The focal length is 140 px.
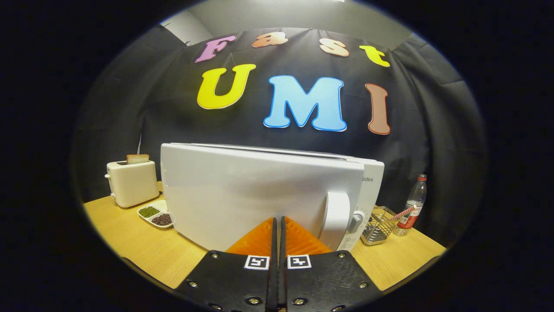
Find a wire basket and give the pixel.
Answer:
[378,227]

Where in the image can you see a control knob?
(356,221)

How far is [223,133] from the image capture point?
22.17 inches

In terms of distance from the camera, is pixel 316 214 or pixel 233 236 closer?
pixel 316 214

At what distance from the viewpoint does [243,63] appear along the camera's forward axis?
54.9cm

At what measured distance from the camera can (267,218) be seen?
0.146 meters

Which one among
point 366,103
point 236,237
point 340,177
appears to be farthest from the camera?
point 366,103

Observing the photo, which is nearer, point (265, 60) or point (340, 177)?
point (340, 177)

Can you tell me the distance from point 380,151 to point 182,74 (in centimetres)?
122.2

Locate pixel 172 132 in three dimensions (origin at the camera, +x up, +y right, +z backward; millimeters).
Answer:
(178, -578, -575)

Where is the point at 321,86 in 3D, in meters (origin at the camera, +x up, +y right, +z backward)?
(0.376, 0.177, -0.516)

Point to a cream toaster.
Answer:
[131,181]

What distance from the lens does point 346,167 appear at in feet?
0.417

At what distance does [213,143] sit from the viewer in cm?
56.9

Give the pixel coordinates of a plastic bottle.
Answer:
[410,221]

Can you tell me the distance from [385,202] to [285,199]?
678mm

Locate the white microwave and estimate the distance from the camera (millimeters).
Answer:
(372, 181), 176 millimeters

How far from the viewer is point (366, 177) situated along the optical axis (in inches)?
6.92

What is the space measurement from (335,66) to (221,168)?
2.438 ft

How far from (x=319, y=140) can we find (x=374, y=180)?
1.248ft

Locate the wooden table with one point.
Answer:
(129,242)

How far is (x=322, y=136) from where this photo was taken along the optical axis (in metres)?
0.532

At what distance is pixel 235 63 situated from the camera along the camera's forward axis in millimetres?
552
